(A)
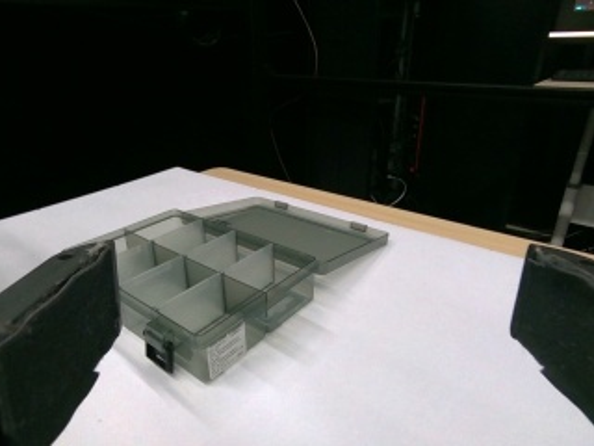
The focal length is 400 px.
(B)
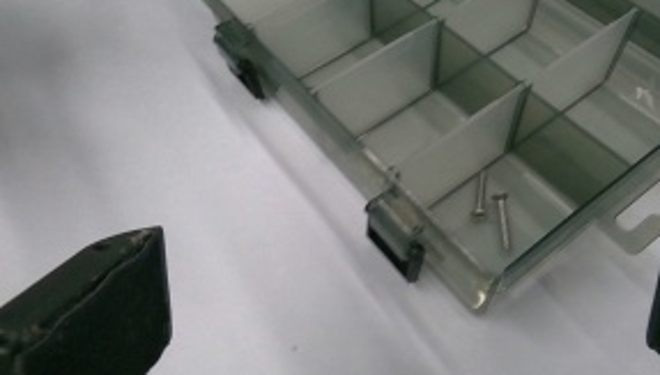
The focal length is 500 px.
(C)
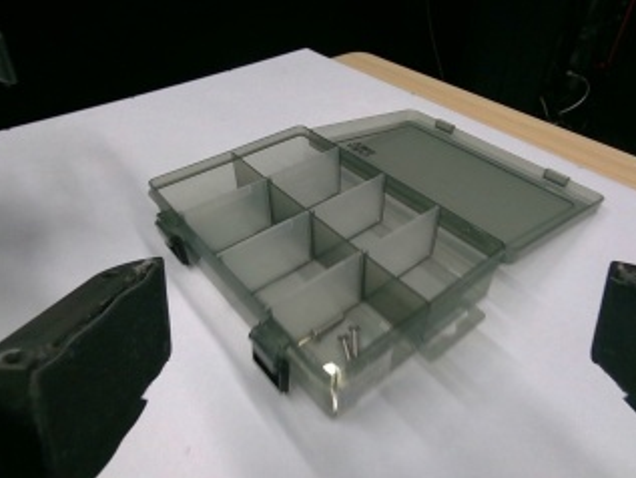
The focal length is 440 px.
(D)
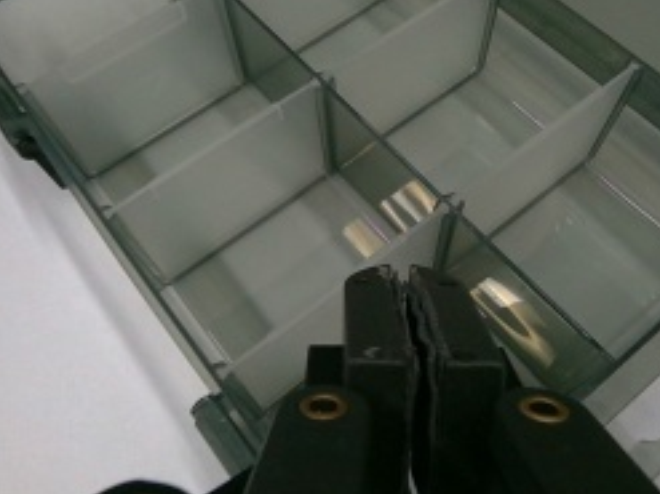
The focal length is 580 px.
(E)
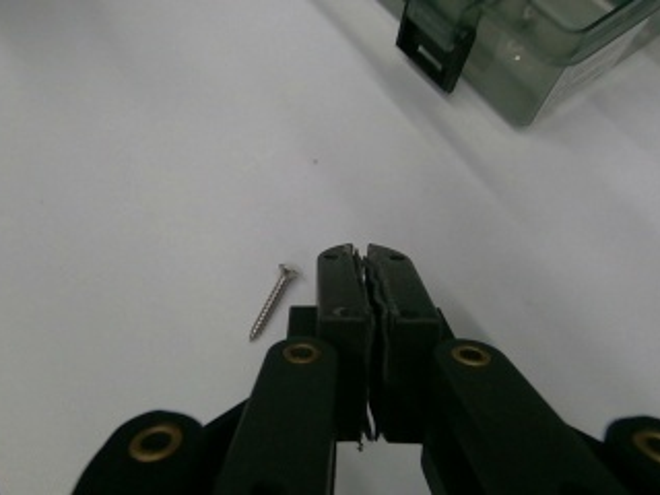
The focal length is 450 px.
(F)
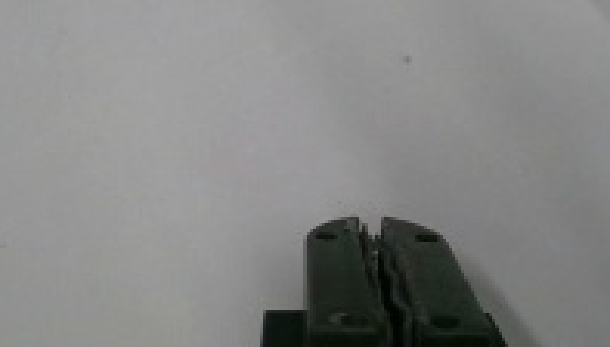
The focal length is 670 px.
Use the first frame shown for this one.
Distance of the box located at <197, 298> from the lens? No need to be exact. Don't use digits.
thirty centimetres
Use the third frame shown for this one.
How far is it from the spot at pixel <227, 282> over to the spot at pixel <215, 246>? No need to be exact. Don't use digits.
seven centimetres
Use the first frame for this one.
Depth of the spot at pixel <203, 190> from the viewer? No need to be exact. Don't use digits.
sixty-one centimetres
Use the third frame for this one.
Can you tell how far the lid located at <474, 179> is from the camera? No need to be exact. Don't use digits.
thirty-five centimetres
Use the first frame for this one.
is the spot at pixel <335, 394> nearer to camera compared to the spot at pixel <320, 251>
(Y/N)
Y
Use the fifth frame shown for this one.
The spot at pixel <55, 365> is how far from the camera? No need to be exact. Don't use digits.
thirteen centimetres
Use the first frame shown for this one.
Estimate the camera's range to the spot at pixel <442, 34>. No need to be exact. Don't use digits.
one hundred forty-seven centimetres
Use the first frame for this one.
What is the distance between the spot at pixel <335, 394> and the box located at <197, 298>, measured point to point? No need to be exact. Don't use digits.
twelve centimetres
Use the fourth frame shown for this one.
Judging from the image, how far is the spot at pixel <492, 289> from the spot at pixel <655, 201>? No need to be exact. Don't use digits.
seven centimetres
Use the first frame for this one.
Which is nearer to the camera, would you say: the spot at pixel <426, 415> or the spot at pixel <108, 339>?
the spot at pixel <108, 339>
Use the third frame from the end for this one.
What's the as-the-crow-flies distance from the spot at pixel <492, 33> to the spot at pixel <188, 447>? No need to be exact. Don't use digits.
sixteen centimetres
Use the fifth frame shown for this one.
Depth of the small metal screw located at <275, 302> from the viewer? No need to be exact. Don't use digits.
thirteen centimetres
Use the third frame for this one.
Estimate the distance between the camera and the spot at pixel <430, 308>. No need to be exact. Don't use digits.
twenty centimetres
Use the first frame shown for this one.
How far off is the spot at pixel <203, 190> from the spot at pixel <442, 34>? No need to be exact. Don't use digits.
one hundred twenty-six centimetres
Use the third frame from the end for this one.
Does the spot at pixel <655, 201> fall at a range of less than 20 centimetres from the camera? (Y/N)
Y
